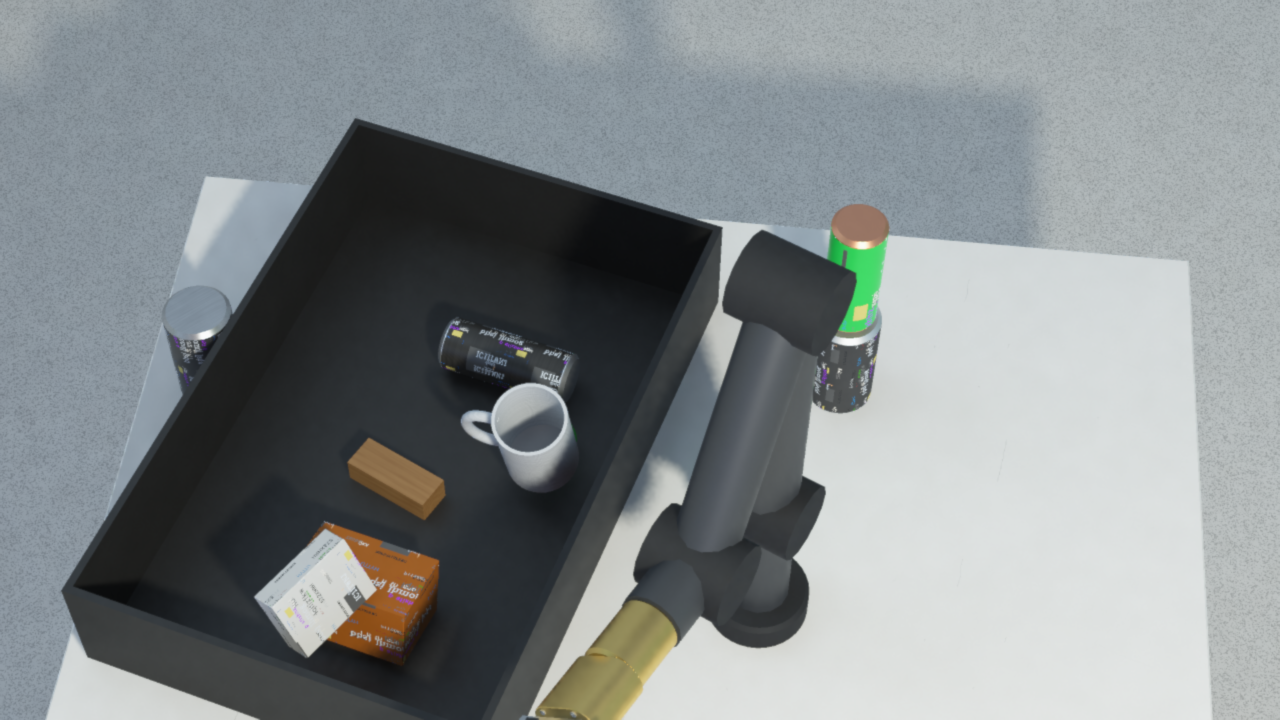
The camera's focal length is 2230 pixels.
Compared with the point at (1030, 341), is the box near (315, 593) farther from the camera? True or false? false
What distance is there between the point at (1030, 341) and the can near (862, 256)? 1.1 ft
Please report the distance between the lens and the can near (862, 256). 6.6 ft
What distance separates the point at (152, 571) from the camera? 6.9 ft
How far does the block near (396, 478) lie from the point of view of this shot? 7.0 ft
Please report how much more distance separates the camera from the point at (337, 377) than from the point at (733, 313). 1.7 ft
